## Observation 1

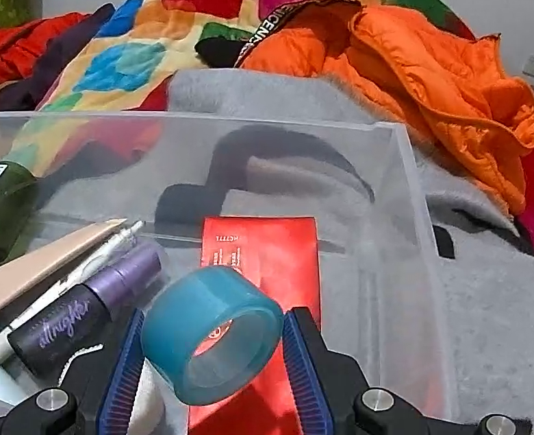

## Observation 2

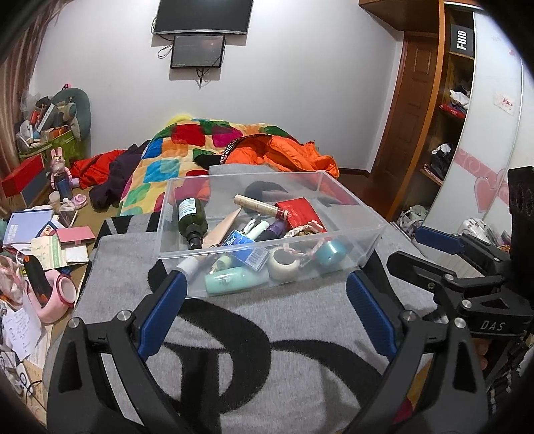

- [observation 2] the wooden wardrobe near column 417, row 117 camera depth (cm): 151.0
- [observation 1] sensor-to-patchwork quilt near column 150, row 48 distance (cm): 63.6
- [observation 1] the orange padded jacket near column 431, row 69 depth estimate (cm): 40.0
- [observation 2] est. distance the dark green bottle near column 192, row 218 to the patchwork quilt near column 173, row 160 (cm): 52.9
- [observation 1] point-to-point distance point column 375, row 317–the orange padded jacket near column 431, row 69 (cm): 31.4
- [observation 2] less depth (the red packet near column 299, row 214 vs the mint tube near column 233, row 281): mint tube
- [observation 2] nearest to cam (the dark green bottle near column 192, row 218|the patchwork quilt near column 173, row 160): dark green bottle
